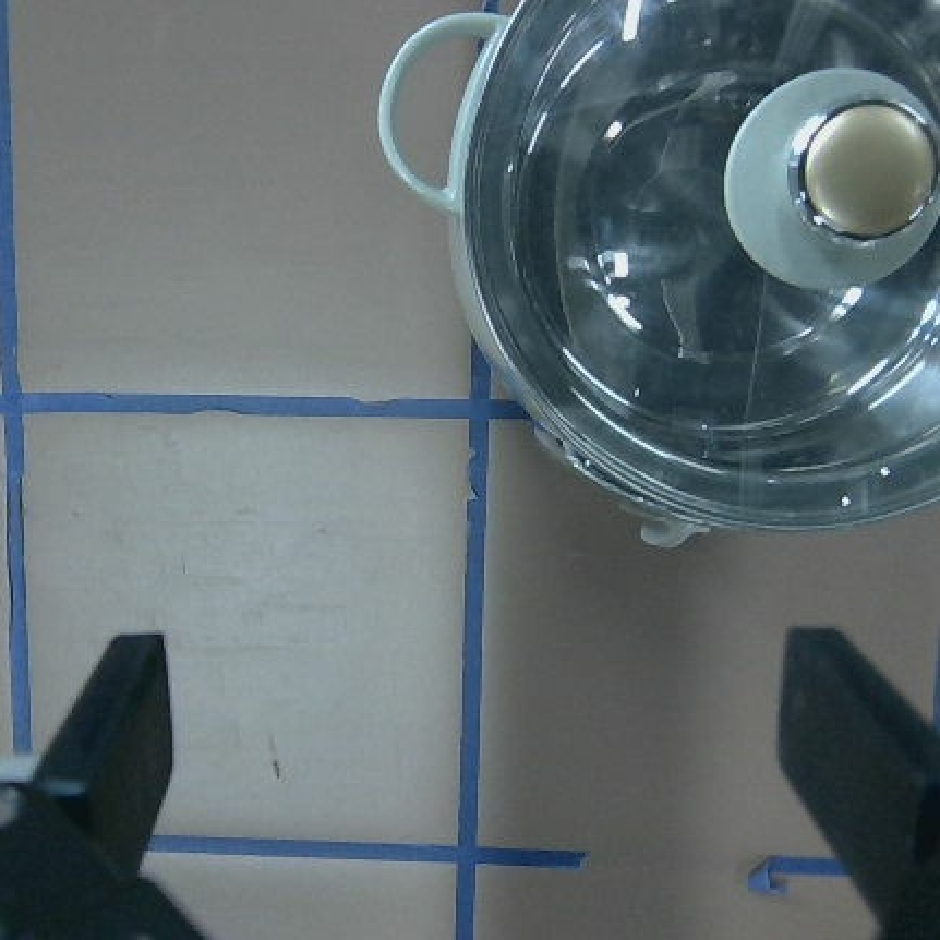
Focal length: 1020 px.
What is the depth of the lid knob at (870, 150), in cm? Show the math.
Real size ≈ 3.9 cm
Edge pixels: (870, 103), (870, 238)
Size in the image = 238 - 103 = 135 px
Depth = focal length × real size / size in the image = 1020 × 3.9 / 135 = 29.5 cm
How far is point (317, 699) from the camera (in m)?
0.532
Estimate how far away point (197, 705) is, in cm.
53.6
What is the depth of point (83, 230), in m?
0.508
